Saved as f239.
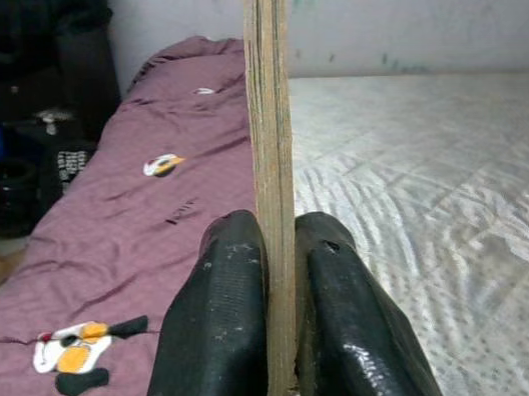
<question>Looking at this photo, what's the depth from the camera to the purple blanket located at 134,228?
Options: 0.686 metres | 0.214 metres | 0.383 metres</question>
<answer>0.686 metres</answer>
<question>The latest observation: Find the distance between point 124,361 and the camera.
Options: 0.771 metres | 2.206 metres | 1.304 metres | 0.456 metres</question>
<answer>0.456 metres</answer>
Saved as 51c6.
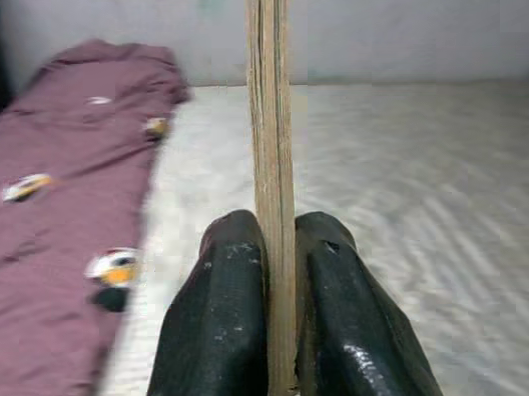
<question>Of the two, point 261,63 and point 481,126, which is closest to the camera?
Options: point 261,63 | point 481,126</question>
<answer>point 261,63</answer>
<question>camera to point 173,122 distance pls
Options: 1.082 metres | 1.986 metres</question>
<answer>1.082 metres</answer>
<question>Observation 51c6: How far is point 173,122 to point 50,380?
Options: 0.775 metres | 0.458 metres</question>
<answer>0.775 metres</answer>
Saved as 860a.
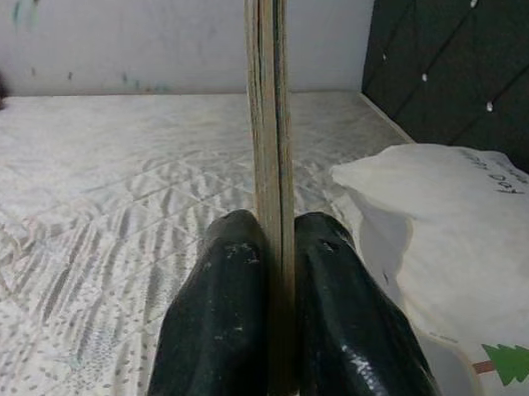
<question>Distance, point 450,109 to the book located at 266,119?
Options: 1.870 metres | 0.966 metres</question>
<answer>0.966 metres</answer>
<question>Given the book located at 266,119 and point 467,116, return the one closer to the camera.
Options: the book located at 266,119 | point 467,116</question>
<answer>the book located at 266,119</answer>
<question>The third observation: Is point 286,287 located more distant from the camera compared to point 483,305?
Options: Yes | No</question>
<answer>No</answer>
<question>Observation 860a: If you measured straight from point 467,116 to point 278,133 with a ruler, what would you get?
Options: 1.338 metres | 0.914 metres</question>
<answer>0.914 metres</answer>
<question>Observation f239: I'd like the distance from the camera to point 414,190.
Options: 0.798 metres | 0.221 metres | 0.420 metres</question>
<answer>0.798 metres</answer>
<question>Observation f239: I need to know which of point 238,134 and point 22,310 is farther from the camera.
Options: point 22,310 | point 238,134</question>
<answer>point 238,134</answer>
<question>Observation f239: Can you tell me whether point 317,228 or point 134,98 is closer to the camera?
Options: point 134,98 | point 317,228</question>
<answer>point 317,228</answer>
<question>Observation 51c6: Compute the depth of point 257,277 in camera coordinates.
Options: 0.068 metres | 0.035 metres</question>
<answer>0.068 metres</answer>
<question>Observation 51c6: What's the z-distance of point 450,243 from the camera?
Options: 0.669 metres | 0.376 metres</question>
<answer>0.669 metres</answer>
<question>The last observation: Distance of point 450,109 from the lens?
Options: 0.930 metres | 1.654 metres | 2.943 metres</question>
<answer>0.930 metres</answer>
